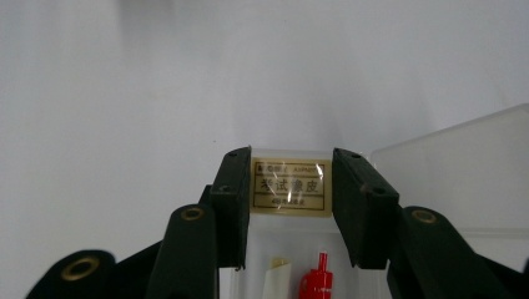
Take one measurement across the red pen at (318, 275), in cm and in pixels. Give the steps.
True span ≈ 1.4 cm
Edge pixels: (305, 275), (332, 275)
Apparent span = 332 - 305 = 27 px
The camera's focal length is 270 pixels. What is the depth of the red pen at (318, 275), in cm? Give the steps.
Depth = focal length · true span / apparent span = 270 · 1.4 / 27 = 14.0 cm
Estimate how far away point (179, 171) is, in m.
0.166
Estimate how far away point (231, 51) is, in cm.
19.2
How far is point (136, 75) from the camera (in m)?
0.185
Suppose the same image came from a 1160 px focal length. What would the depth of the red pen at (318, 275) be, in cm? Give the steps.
Depth = focal length · true span / apparent span = 1160 · 1.4 / 27 = 60.1 cm
